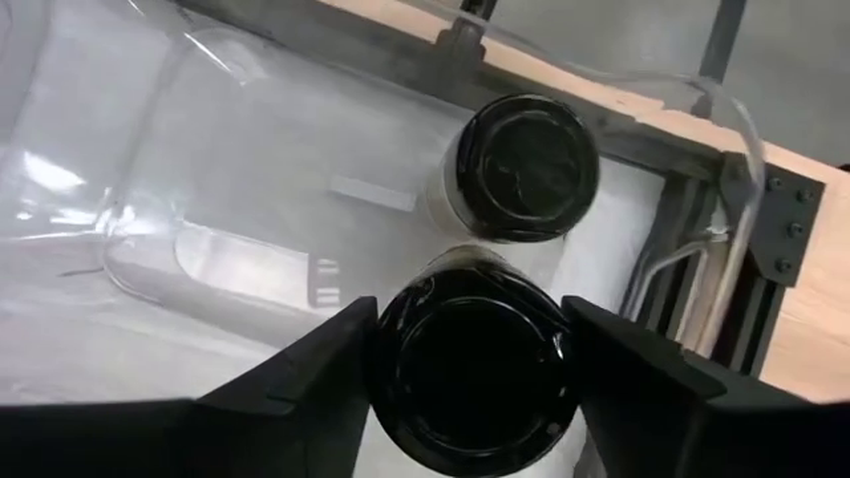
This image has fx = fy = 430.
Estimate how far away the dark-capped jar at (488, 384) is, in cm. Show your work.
Real size ≈ 4.4 cm
Opposite edges: (391, 303), (558, 442)
Size in pixels = √((558 - 391)² + (442 - 303)²) = 217 px
Distance = focal length · real size / size in pixels = 430 · 4.4 / 217 = 8.7 cm
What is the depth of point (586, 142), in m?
0.128
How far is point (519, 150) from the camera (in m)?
0.125
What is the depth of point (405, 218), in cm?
23.2
